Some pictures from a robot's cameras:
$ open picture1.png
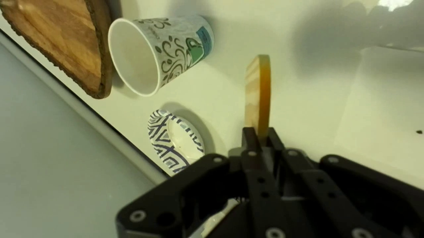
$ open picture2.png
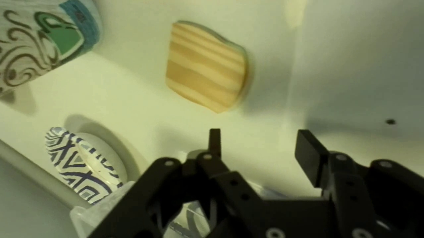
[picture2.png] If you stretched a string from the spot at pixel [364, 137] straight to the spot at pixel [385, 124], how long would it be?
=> In the real scene, the spot at pixel [364, 137] and the spot at pixel [385, 124] are separated by 1.6 centimeters, point to point.
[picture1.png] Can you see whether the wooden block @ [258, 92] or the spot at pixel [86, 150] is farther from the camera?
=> Seen from the camera, of the wooden block @ [258, 92] and the spot at pixel [86, 150] the further one is the spot at pixel [86, 150].
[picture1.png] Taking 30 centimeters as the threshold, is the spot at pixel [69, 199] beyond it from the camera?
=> Yes
